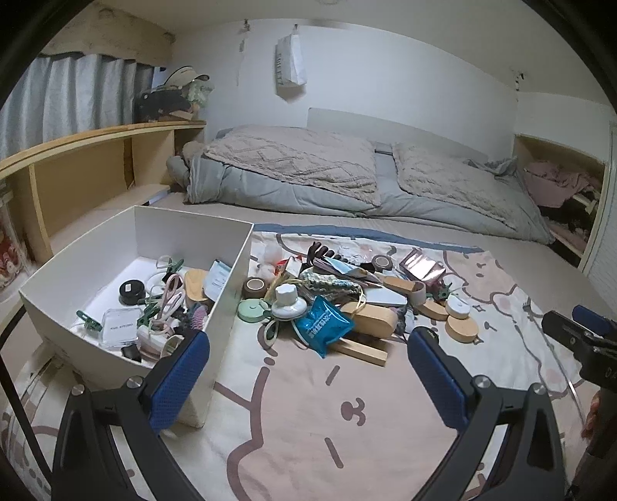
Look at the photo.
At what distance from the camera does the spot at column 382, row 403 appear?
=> 23.7cm
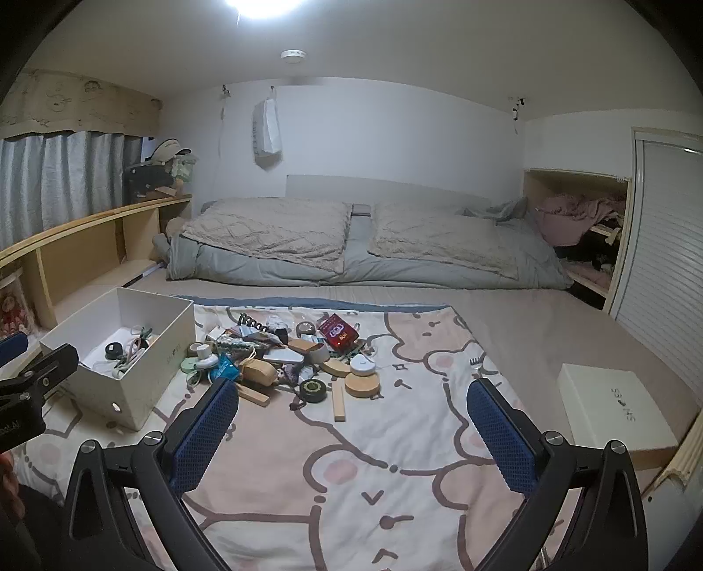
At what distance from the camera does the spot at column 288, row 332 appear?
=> 63.2cm
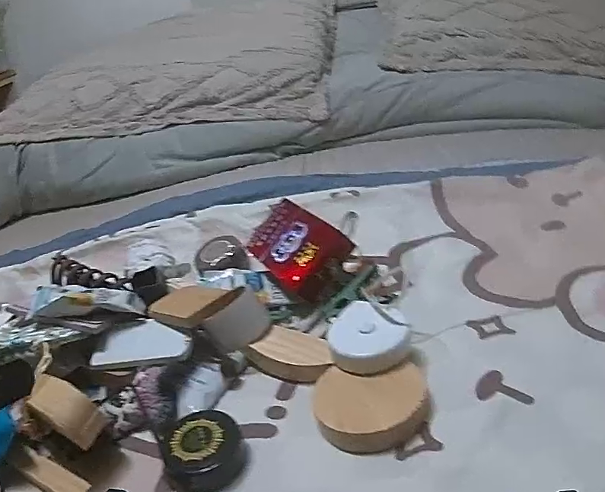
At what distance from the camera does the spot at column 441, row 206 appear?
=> 45.7cm
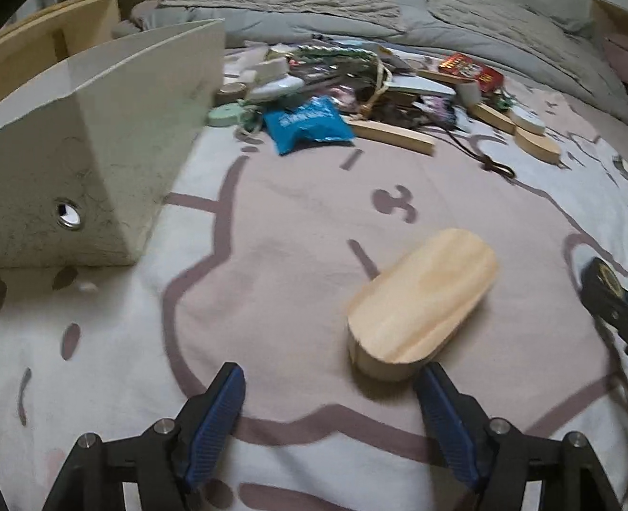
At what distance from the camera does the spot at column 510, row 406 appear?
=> 9.7cm
